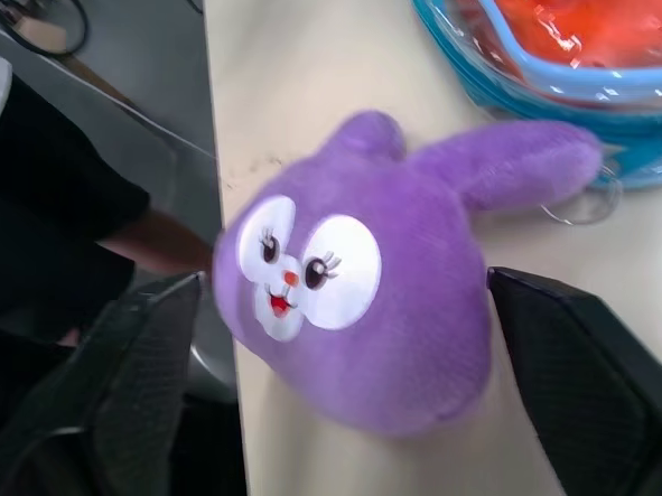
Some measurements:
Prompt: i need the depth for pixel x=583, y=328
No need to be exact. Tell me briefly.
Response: Depth: 7 cm.

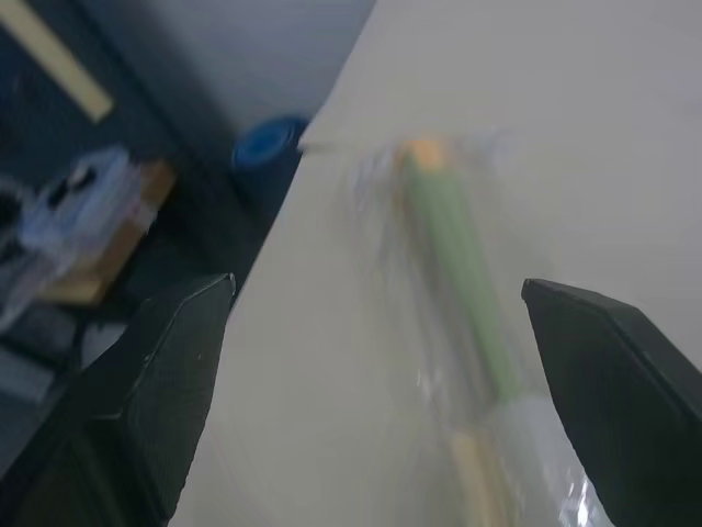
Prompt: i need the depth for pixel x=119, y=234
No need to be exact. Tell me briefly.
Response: Depth: 84 cm.

